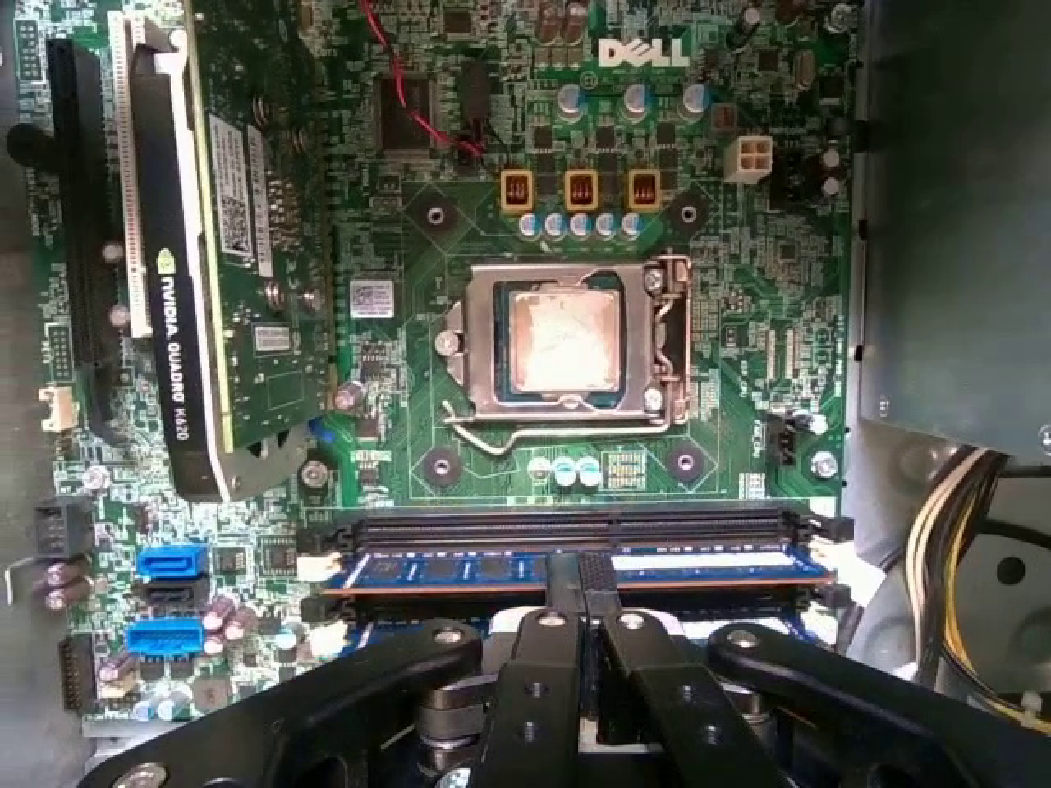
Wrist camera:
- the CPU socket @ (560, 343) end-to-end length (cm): 7.3
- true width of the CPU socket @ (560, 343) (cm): 5.1
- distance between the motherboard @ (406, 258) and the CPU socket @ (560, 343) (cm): 5.3
